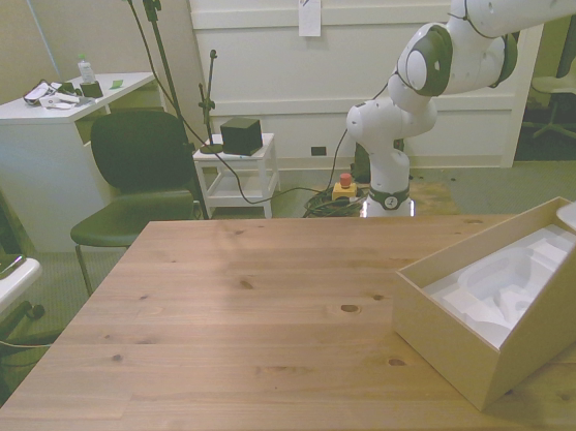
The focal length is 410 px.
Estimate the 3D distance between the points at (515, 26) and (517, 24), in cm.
0.8
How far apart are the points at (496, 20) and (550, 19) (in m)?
0.075
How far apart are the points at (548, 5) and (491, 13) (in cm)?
8.2
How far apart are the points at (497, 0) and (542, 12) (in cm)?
6.6
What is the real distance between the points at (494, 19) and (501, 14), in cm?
1.7
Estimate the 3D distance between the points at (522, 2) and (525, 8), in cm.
1.0
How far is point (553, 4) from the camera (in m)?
0.573
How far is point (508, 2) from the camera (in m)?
0.592
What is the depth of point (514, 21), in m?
0.613
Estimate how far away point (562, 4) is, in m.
0.573
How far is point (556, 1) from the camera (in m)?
0.570
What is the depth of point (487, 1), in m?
0.621
